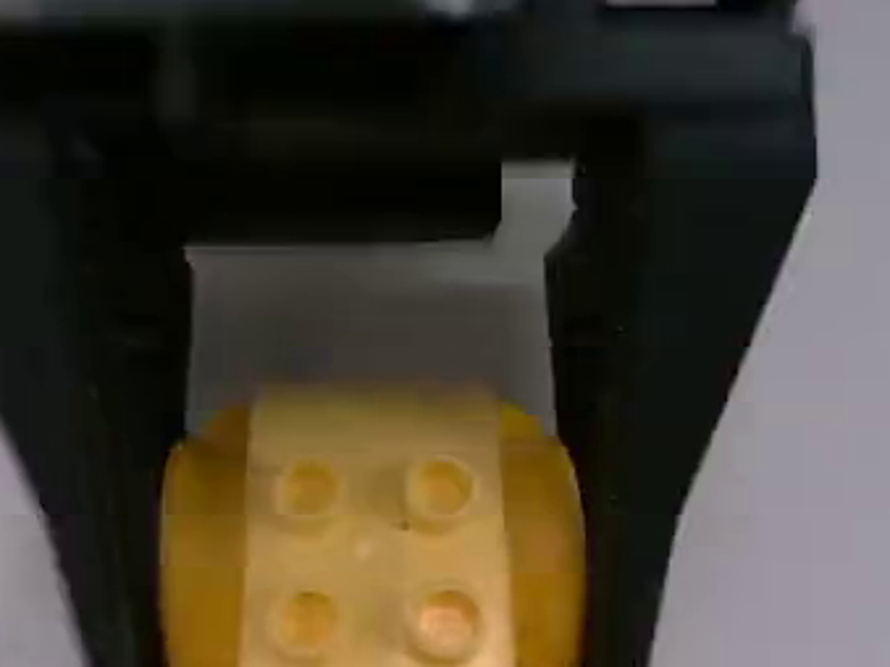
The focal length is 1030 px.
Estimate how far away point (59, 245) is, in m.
0.109
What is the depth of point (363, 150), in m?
0.118
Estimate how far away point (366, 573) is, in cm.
12.4
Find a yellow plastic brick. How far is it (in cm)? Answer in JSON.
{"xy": [379, 550], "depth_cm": 12.5}
